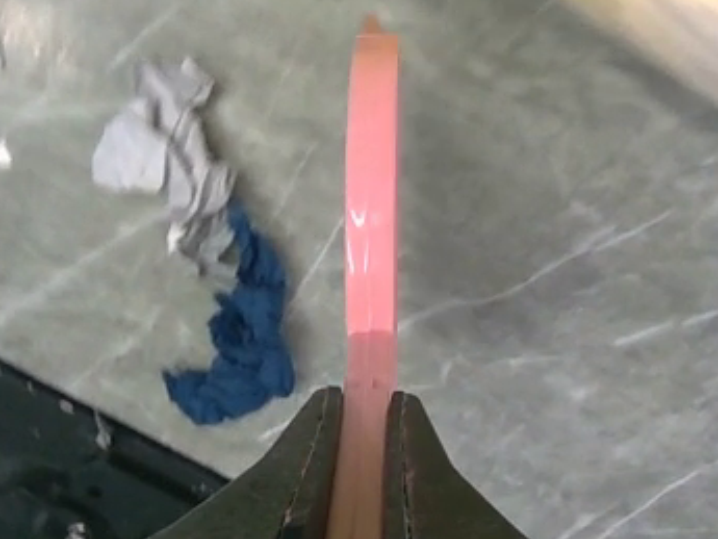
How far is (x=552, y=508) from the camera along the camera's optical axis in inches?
14.01

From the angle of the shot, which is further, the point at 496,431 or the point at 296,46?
the point at 496,431

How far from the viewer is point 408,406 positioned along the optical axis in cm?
12.7

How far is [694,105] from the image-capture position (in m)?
0.295

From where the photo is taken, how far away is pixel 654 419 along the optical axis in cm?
34.1

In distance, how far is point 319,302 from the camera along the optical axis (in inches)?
12.51

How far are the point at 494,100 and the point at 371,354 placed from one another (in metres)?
0.174

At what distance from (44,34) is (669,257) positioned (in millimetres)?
241

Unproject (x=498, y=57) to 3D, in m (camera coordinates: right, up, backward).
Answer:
(0.049, 0.074, -0.288)

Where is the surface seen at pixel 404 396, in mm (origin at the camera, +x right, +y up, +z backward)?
(8, -21, -133)

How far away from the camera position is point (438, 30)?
0.284 metres

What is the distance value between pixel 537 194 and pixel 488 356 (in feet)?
0.226

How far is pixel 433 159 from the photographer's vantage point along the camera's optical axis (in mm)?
300

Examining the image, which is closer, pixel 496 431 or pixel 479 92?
pixel 479 92

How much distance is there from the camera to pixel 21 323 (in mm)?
317

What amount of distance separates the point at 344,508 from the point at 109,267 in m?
0.229

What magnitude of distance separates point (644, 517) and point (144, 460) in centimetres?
22.1

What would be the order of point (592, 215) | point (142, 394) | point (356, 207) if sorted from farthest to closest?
point (142, 394)
point (592, 215)
point (356, 207)

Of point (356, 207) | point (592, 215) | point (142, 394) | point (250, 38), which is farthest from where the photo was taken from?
point (142, 394)

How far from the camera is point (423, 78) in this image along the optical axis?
28.9 cm

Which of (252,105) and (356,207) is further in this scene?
(252,105)

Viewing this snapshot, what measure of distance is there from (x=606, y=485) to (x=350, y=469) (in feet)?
0.904

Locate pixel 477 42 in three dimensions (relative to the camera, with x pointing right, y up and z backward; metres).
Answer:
(0.041, 0.079, -0.286)
